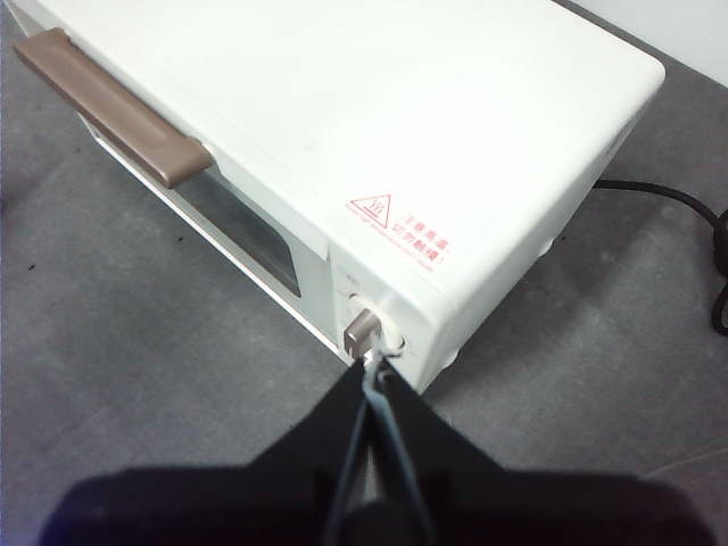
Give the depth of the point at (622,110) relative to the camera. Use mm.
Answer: 262 mm
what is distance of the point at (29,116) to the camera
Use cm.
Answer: 50.0 cm
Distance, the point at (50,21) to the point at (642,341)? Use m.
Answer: 0.468 m
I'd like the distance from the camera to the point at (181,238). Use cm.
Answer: 44.7 cm
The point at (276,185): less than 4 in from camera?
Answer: no
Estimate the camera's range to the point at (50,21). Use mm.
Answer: 286 mm
